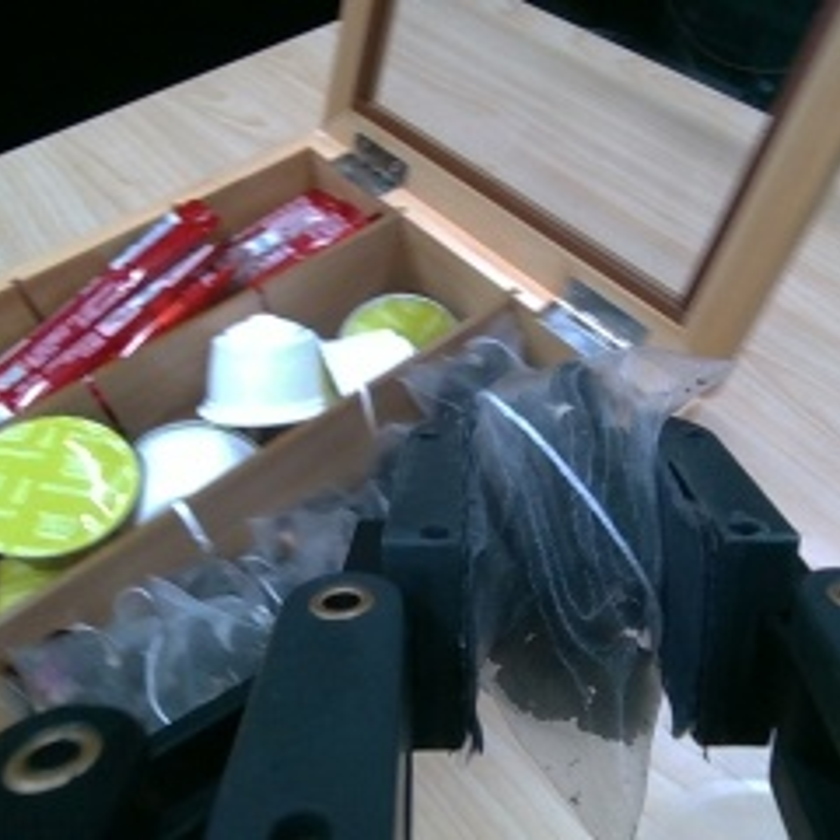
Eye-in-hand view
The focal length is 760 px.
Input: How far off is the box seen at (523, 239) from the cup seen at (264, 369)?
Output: roughly 107 mm
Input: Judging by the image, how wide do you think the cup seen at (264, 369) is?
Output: roughly 41 mm
